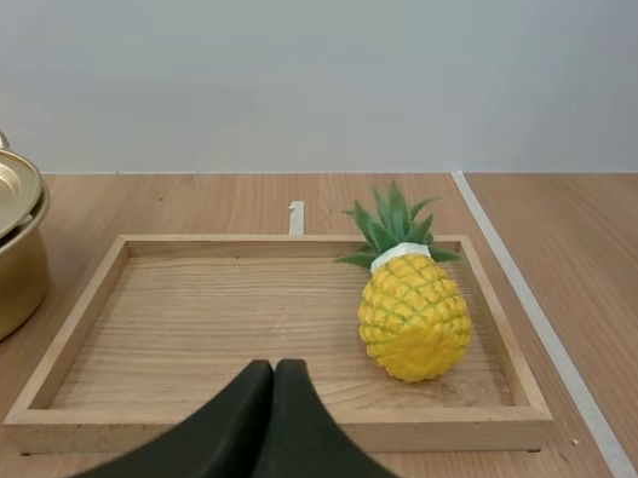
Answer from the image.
As for the spot at pixel (611, 450) and the tray @ (69, 333), the farther away is the tray @ (69, 333).
The spot at pixel (459, 4) sits deeper in the scene than the pineapple @ (413, 317), by 176 millimetres.
The estimated depth of the spot at pixel (90, 208) from the camera is 432 millimetres.
The spot at pixel (304, 184) is at a depth of 469 millimetres.
Given the spot at pixel (26, 347) and the spot at pixel (182, 122), the farther one from the lens is the spot at pixel (182, 122).
The estimated depth of the spot at pixel (581, 376) from the camera is 271 millimetres.
